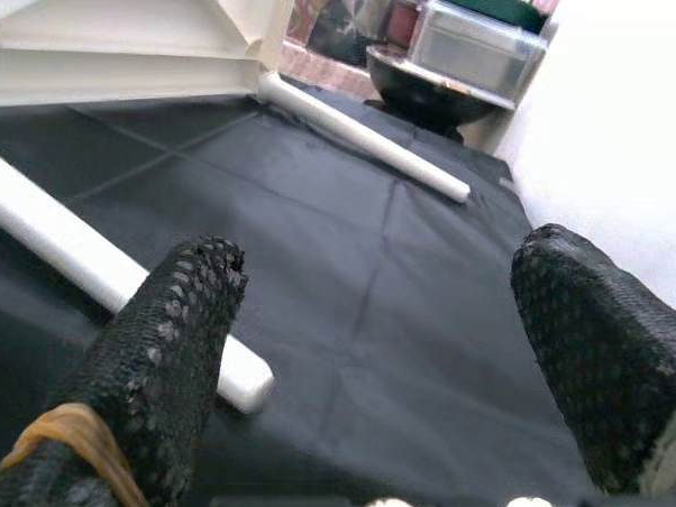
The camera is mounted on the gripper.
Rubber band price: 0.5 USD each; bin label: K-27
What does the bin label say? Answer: The bin label says K-27.
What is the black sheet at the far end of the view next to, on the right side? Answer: A plain white wall-like surface
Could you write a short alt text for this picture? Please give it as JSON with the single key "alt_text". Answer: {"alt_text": "Two mesh-wrapped gripper fingers above a creased black sheet, with white rods lying on it and containers in the background"}
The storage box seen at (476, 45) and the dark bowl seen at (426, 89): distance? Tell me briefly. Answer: It's about 139 millimeters.
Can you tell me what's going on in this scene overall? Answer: A gripper with two fingers wrapped in black mesh reaches over a dark, creased sheet. Two white rods stretch across the sheet, and a pale ribbed panel stands at the upper left. In the background there is a dark bowl and a clear plastic container, with a bright white surface on the right.
